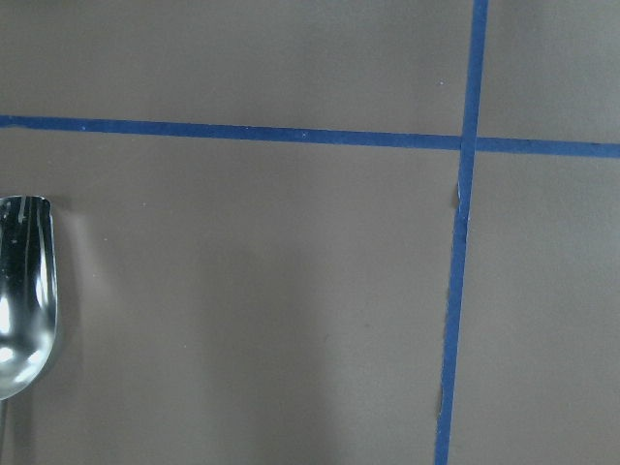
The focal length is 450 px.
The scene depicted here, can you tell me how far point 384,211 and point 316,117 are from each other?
3.38 inches

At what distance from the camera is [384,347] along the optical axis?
1.112 ft

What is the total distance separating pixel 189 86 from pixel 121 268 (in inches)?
5.91

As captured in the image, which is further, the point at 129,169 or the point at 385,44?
the point at 129,169

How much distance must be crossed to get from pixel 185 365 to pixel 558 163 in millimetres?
318

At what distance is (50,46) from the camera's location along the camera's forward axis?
342mm

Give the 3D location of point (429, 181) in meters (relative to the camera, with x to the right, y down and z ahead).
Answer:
(0.087, -0.036, 0.328)

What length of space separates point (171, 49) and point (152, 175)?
0.095 meters

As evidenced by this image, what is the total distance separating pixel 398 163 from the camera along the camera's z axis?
32.9cm

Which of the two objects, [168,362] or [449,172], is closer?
[449,172]

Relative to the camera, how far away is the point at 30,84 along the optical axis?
1.134 ft

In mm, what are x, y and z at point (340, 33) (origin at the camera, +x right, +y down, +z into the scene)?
(21, -144, 326)

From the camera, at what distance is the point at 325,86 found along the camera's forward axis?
0.329 metres

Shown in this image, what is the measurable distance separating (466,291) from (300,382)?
0.143 metres

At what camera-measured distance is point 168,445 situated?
357mm

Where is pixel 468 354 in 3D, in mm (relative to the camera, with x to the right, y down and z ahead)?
(117, 92, 334)

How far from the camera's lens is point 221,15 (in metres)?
0.331

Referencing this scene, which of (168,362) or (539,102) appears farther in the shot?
(168,362)

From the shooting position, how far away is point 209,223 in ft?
1.125

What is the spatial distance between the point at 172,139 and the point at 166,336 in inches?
6.02

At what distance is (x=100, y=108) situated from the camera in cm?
34.3
